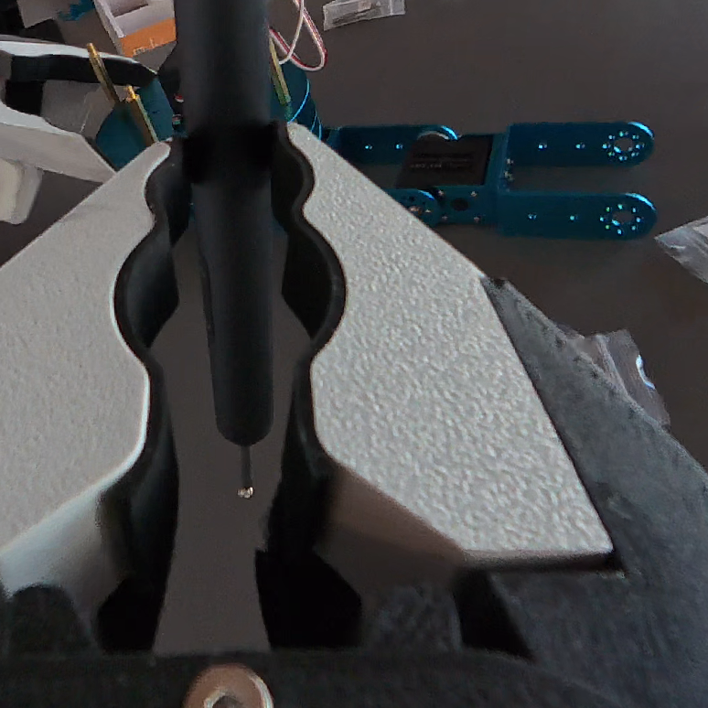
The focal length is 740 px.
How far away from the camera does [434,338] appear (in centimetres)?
9.0

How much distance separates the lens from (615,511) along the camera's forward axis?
76 mm

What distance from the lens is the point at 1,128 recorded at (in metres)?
0.30

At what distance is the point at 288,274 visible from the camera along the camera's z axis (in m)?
0.11

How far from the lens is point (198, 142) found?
0.421 ft

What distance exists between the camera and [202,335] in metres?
0.34

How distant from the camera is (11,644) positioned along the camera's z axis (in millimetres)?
60

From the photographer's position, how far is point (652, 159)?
0.37m

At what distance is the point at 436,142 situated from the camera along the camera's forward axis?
0.37 meters
